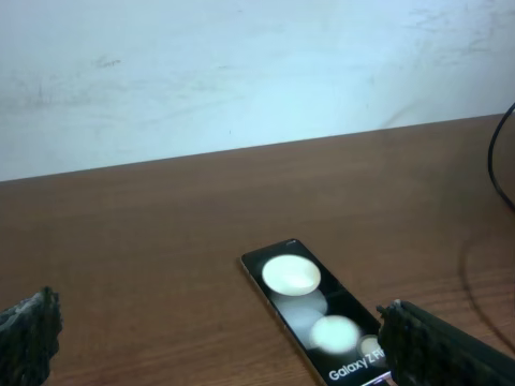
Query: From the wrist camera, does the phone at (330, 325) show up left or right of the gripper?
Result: Right.
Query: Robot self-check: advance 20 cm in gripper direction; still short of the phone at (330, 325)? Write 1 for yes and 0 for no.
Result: 0
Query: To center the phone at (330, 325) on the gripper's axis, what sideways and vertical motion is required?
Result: 8.5 cm right, 15.1 cm down.
